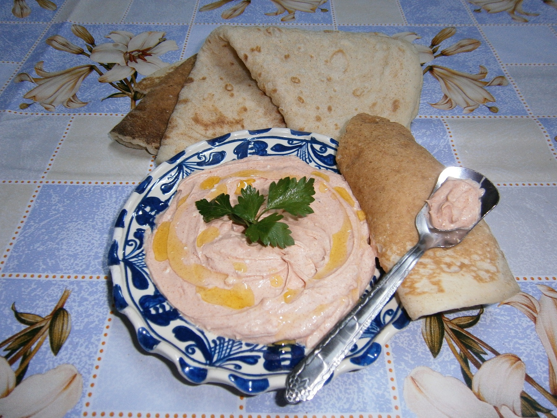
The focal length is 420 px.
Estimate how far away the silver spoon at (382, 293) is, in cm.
25.9
